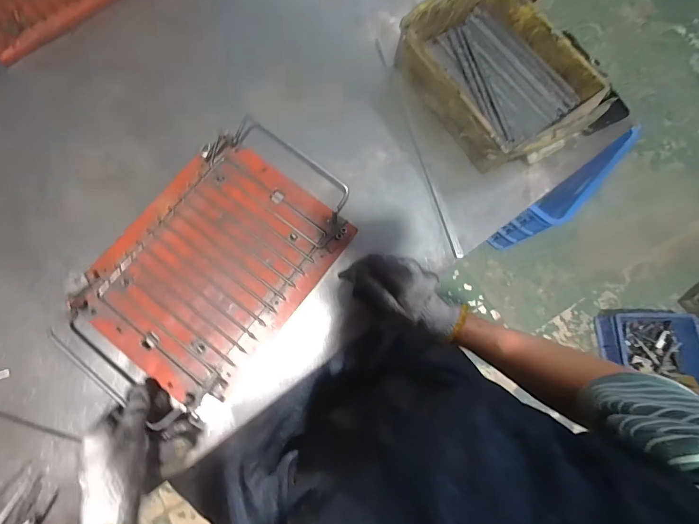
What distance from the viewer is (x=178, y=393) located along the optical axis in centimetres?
42.0

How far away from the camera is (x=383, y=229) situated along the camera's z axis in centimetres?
49.5

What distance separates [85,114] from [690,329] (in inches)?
62.06

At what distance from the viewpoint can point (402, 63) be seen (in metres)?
0.531

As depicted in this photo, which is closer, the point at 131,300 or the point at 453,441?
the point at 453,441

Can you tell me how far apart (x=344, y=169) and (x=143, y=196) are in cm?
28.6

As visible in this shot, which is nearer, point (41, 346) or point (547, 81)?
point (41, 346)

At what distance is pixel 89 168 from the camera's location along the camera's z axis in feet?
1.542

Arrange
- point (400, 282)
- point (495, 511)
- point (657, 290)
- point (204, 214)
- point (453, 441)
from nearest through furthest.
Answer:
point (495, 511)
point (453, 441)
point (400, 282)
point (204, 214)
point (657, 290)

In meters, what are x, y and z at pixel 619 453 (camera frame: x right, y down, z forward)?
(0.153, 0.109, 0.222)

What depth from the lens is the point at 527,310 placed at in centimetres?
121.2

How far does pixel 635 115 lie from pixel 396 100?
4.884 feet

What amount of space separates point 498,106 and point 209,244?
1.432 ft

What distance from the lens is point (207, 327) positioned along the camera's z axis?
0.435m

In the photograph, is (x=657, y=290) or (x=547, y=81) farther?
(x=657, y=290)

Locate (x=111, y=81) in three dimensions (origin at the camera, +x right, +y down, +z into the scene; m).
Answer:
(-0.352, -0.267, 0.489)

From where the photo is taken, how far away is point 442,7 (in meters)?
0.487

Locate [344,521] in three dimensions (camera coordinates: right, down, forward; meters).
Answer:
(-0.005, 0.195, 0.278)

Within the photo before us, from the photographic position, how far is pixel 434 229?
496mm

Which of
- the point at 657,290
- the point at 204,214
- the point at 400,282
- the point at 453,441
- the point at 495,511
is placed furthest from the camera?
the point at 657,290

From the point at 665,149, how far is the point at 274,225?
1581mm

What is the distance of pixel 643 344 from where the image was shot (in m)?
1.156

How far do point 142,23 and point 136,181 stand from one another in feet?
0.800
